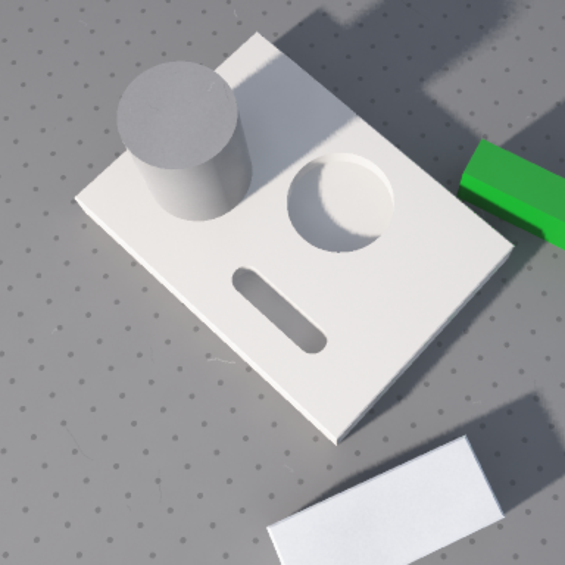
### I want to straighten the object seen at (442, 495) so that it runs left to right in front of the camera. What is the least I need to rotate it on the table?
23°

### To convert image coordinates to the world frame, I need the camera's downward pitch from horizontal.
72°

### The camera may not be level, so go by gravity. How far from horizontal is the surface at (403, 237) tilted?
0°

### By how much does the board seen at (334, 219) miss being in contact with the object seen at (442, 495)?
0.6 in

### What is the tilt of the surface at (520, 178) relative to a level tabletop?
0°

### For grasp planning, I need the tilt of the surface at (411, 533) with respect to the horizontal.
0°

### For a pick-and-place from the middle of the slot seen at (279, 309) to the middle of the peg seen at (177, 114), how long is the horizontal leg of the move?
2.2 in

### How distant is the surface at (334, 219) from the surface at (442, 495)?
3.8 in

